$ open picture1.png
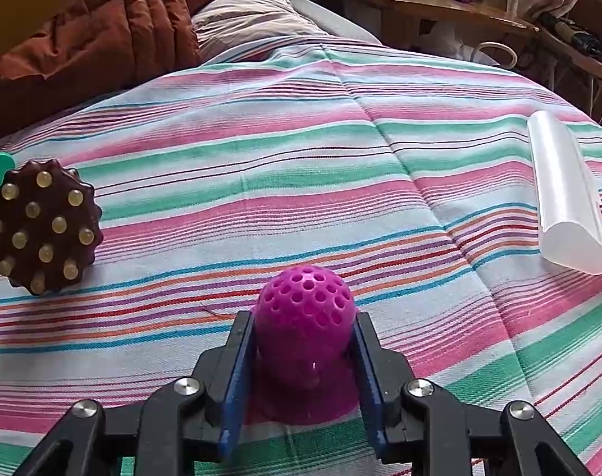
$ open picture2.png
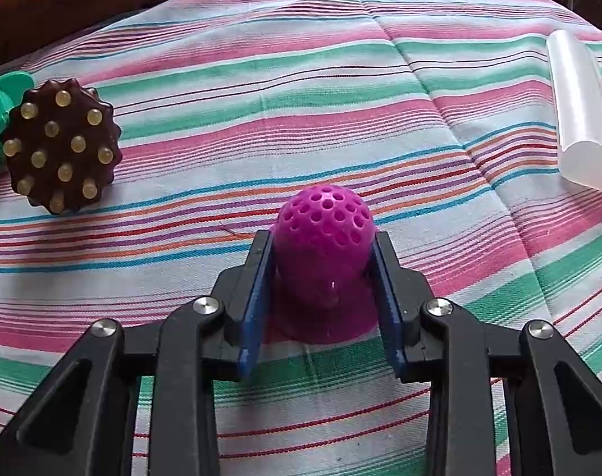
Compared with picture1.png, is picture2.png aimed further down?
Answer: yes
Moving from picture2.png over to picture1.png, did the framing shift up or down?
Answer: up
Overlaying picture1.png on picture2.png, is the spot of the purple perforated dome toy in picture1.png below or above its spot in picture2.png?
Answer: below
